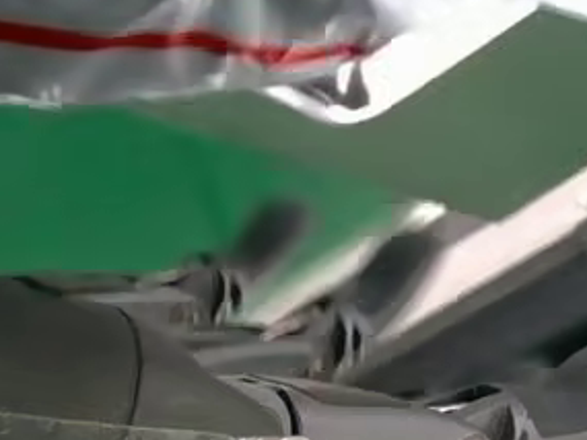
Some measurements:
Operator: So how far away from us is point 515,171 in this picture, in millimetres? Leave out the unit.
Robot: 622
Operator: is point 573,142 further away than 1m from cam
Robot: no
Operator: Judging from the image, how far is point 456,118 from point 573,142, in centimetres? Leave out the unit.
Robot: 12
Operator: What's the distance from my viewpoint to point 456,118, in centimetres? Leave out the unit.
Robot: 54
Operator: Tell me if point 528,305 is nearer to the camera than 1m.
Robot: no
